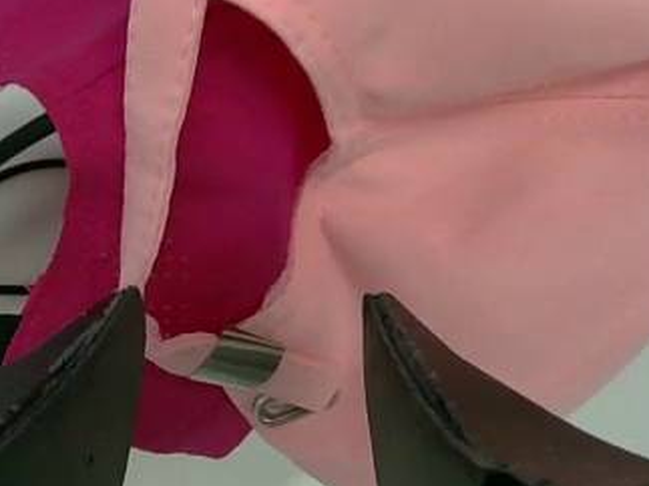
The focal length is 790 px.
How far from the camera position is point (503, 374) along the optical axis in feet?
0.678

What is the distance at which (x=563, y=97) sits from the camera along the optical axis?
0.189m

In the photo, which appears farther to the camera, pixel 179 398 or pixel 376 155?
pixel 179 398

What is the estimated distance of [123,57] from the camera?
6.95 inches

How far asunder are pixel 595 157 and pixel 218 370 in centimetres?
10.7

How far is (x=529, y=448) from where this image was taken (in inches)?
3.09

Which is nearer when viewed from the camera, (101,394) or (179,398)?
(101,394)

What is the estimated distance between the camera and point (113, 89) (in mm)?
175

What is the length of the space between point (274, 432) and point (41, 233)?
22.8cm

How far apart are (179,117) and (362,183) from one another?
0.172ft

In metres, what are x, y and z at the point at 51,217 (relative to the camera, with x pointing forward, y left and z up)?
(0.404, 0.142, 0.013)

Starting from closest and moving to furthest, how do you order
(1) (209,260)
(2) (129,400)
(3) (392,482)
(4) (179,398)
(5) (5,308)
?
1. (3) (392,482)
2. (2) (129,400)
3. (1) (209,260)
4. (4) (179,398)
5. (5) (5,308)

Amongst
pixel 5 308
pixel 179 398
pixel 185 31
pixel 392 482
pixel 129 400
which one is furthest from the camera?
pixel 5 308

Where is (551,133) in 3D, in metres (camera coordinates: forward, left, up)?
(0.193, -0.055, 0.027)

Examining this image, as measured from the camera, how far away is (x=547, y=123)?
0.192 m

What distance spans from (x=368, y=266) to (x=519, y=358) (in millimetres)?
45

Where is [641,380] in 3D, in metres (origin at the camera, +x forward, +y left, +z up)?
(0.582, -0.228, -0.099)

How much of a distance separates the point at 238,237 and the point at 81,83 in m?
0.051

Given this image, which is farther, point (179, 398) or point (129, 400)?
point (179, 398)

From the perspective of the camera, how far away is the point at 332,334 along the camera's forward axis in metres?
0.212

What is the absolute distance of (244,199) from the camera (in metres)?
0.187

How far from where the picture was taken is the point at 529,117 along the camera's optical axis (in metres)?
0.191

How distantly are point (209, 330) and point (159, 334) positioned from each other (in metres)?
0.013
